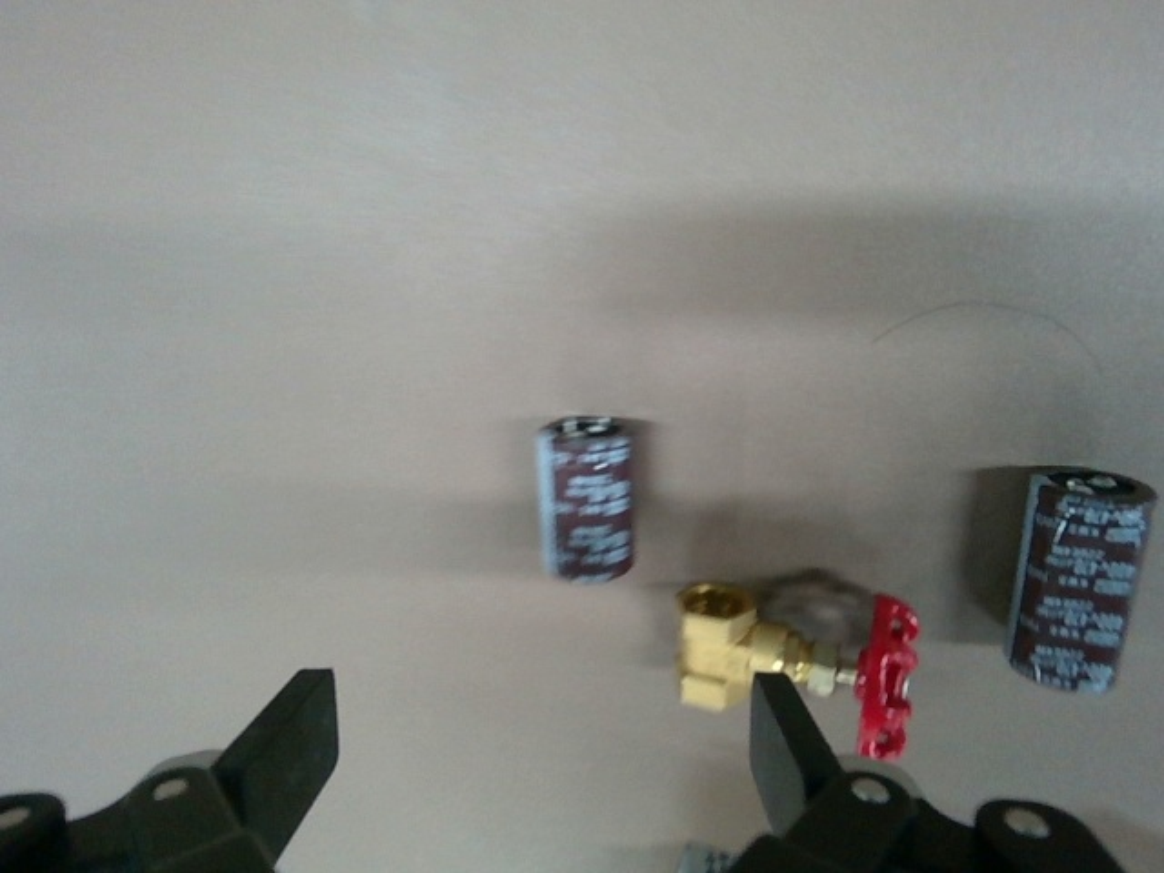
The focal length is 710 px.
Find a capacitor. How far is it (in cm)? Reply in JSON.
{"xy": [1088, 517], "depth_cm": 19.1}
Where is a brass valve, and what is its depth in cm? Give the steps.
Location: (730, 646)
Edges: (680, 648), (829, 644)
Span in pixels = sqrt((829 - 680)^2 + (648 - 644)^2) = 149 px
Real span ≈ 4.7 cm
Distance = focal length * real span / span in pixels = 710 * 4.7 / 149 = 22.4 cm
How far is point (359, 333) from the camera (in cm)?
23.4
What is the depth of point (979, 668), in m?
0.237
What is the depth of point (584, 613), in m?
0.253
